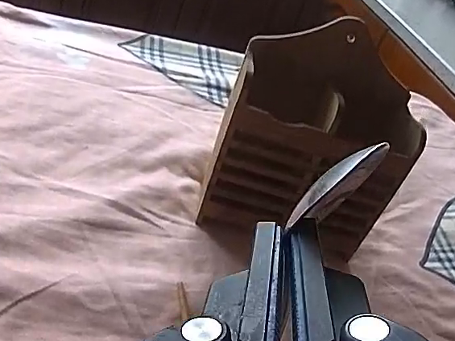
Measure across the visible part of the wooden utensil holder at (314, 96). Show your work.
Actual span ≈ 14.8 cm
Opposite edges: (227, 105), (414, 162)
Span in pixels = √((414 − 227)² + (162 − 105)²) = 195 px
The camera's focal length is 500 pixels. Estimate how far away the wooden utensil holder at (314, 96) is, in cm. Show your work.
Depth = focal length × actual span ÷ span in pixels = 500 × 14.8 ÷ 195 = 37.9 cm
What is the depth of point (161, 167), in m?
0.430
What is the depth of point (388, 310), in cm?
38.5
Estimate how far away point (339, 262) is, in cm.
41.7
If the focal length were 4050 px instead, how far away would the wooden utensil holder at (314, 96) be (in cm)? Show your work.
Depth = focal length × actual span ÷ span in pixels = 4050 × 14.8 ÷ 195 = 307.4 cm
